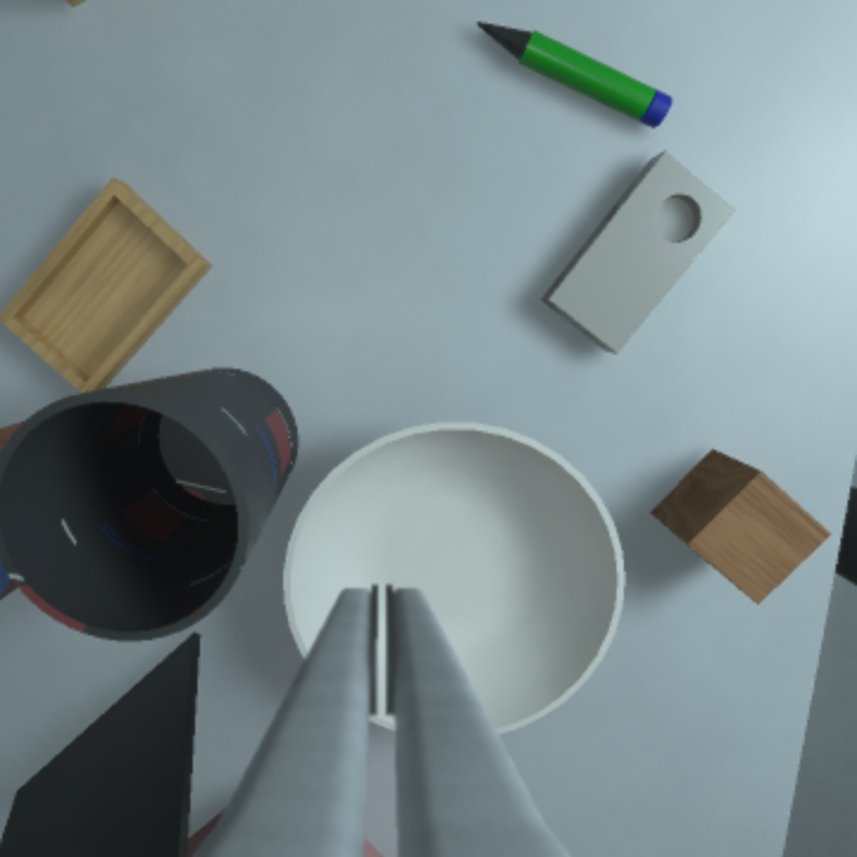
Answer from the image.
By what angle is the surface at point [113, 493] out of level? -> about 88 deg
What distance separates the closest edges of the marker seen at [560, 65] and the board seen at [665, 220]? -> about 11 millimeters
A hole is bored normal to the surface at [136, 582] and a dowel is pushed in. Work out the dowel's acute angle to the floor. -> about 2 deg
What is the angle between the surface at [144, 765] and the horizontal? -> about 69 deg
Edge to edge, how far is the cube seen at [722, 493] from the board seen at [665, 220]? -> about 69 millimeters
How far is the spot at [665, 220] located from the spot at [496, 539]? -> about 160 millimeters
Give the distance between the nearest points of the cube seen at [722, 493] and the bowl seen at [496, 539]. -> about 26 millimeters
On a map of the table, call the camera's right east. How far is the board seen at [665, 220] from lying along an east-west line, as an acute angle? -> about 52 deg
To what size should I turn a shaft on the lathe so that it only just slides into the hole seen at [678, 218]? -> about 19 millimeters
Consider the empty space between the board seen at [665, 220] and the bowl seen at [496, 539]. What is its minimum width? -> about 53 millimeters
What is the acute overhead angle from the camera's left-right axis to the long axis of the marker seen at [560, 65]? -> about 24 deg
